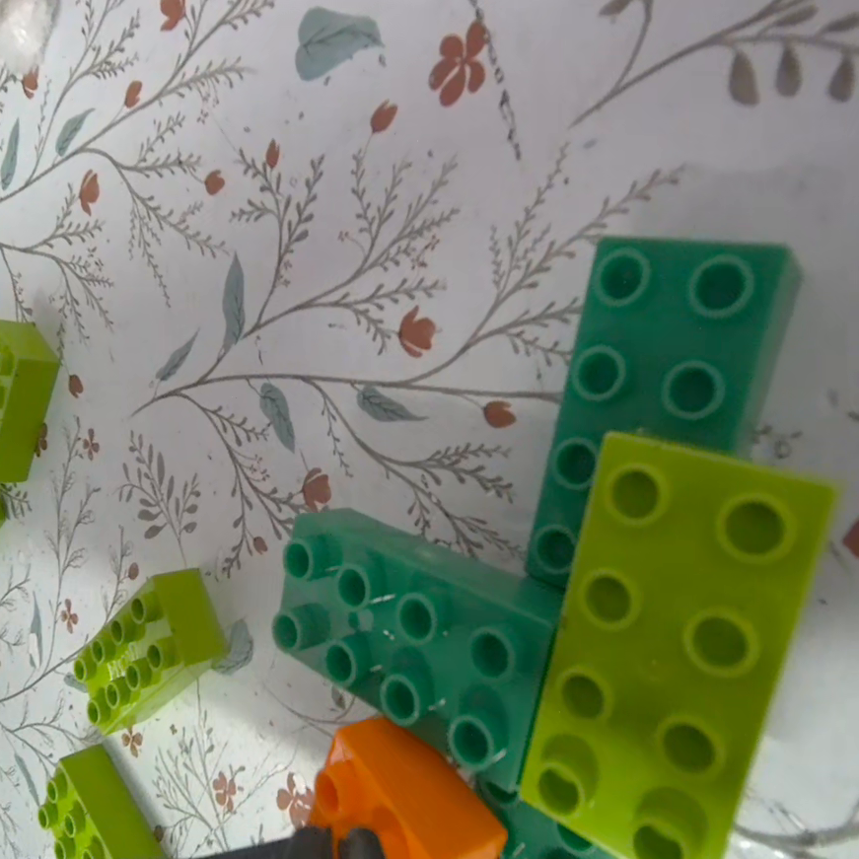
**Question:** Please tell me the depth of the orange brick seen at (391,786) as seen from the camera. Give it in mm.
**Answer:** 130 millimetres.

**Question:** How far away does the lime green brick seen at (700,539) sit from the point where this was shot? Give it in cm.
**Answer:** 9.7 centimetres.

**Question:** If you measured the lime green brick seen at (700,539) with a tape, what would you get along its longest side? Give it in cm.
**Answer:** 6.0 centimetres.

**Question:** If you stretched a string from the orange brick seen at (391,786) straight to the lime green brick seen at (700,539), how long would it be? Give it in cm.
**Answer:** 7.2 centimetres.

